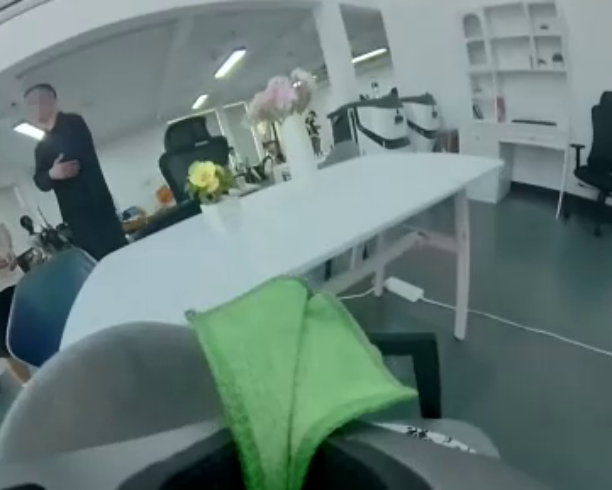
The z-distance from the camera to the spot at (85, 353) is 0.19 m.
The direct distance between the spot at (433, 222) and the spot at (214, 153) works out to 1.81 m.
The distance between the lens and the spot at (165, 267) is 0.45 m.
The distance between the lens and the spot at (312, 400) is 0.09 m.
